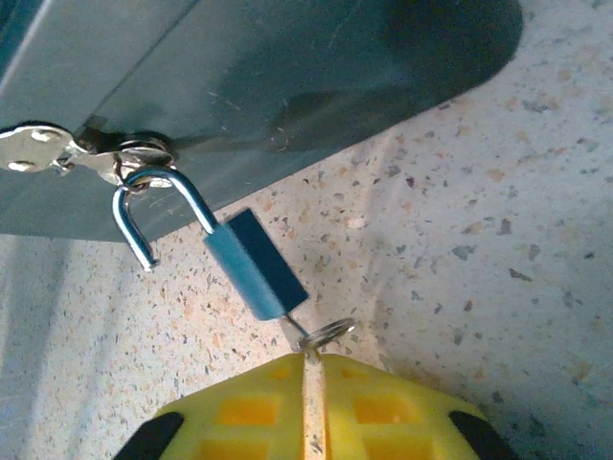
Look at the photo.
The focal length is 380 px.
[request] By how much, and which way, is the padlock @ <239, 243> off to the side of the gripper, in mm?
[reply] left by 16 millimetres
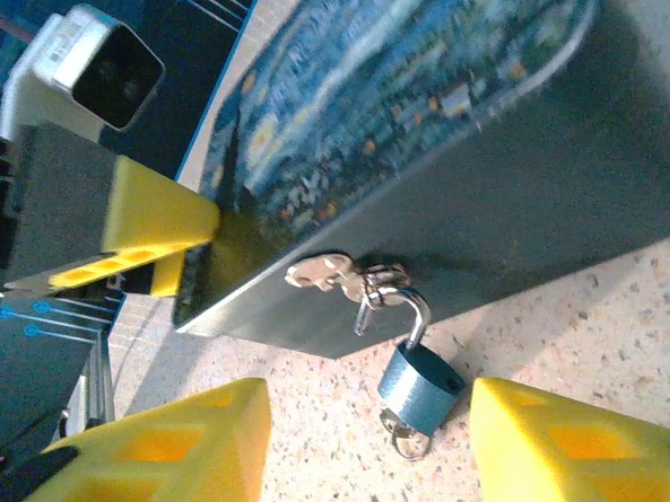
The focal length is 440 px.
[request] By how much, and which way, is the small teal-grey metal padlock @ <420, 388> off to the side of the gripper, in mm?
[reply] right by 16 millimetres
